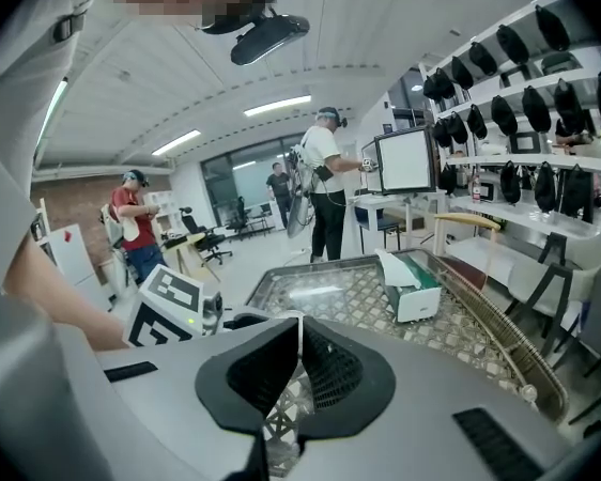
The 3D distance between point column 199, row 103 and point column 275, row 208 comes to 2.91 metres.
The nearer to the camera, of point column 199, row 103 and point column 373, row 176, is point column 373, row 176.
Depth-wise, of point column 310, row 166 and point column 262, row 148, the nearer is point column 310, row 166.
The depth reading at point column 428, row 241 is 1.84 metres.
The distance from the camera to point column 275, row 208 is 4.25 metres.
